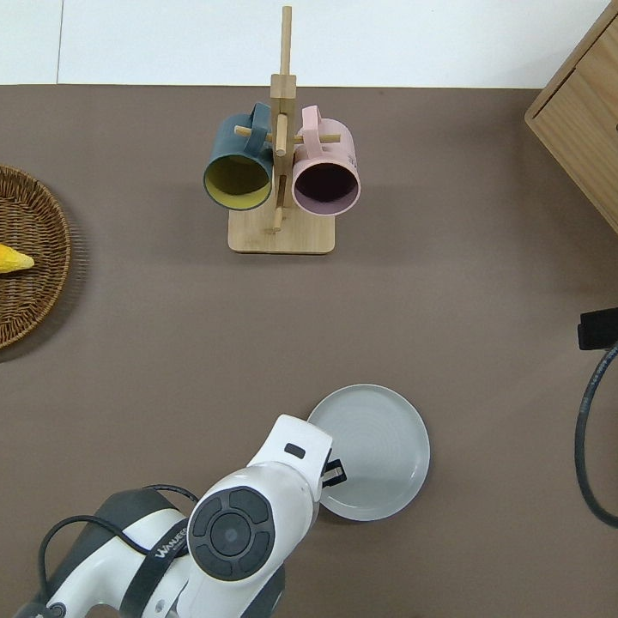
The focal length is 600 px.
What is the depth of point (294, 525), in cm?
50.4
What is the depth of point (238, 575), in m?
0.459
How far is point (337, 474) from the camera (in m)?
0.718
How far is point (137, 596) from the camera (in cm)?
50.2
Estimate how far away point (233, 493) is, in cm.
47.9
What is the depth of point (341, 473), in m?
0.719
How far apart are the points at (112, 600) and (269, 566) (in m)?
0.151
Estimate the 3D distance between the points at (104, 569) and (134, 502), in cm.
5.9
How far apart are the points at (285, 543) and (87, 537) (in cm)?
17.2
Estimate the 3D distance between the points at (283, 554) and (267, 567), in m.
0.026
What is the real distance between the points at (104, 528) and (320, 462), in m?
0.214
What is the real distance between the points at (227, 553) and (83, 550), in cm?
13.5
